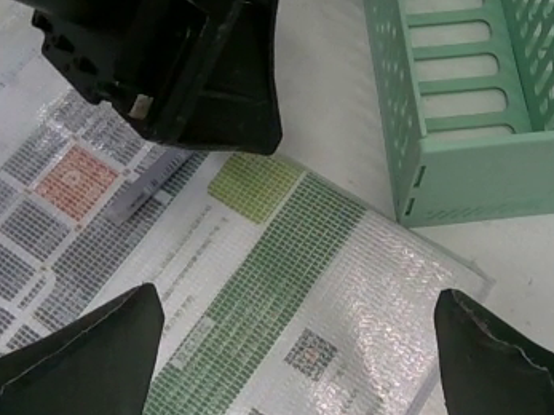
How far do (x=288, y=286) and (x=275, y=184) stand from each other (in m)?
0.057

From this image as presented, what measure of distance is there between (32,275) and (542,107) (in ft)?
0.916

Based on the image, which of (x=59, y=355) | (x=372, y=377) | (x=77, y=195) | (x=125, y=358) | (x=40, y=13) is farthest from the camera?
(x=77, y=195)

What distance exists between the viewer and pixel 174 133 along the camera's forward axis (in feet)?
0.777

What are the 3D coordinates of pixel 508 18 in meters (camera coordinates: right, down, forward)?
(0.136, -0.111, 0.360)

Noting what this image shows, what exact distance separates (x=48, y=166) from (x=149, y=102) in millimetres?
145

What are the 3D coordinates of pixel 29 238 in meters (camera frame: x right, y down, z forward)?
(-0.129, 0.017, 0.336)

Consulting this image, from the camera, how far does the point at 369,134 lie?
0.348 meters

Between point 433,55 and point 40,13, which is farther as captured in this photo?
point 433,55

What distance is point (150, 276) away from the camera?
0.324m

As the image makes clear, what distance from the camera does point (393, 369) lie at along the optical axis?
0.967 feet

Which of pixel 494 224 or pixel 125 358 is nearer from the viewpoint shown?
pixel 125 358

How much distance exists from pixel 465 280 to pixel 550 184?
0.063 meters

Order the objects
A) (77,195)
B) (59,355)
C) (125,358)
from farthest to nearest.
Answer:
(77,195), (125,358), (59,355)

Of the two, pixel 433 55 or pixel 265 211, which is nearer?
pixel 265 211

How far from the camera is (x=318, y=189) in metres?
0.333

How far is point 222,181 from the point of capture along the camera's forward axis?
13.40 inches

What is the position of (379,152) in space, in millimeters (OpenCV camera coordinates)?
(57, -30, 344)

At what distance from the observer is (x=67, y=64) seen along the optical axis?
0.808 ft

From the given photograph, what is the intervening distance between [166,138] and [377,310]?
13.8 cm

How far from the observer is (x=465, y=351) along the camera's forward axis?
0.117m

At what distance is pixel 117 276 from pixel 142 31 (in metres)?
0.146

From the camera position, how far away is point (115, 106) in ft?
0.765
